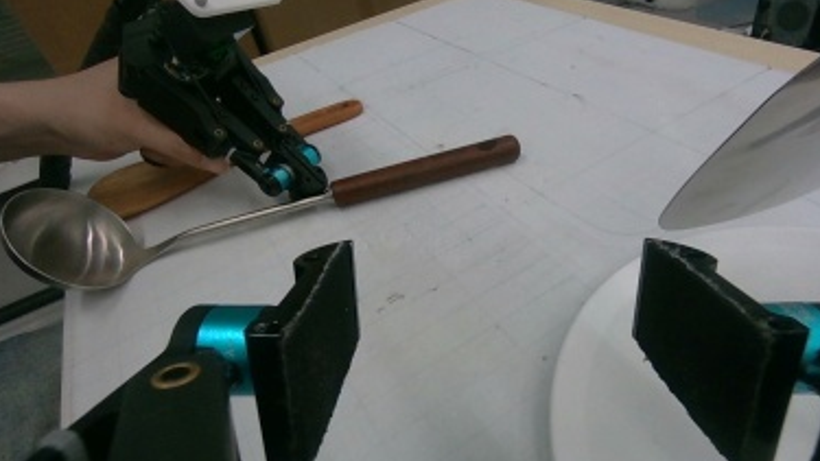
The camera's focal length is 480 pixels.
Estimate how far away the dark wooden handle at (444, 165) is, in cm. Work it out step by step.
Real size ≈ 12.5 cm
Edge pixels: (332, 195), (518, 146)
Size in the image = √((518 − 332)² + (195 − 146)²) = 192 px
Distance from the camera = focal length × real size / size in the image = 480 × 12.5 / 192 = 31.2 cm
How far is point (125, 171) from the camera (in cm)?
38.4
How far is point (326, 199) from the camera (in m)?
0.310
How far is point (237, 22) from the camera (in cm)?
27.8
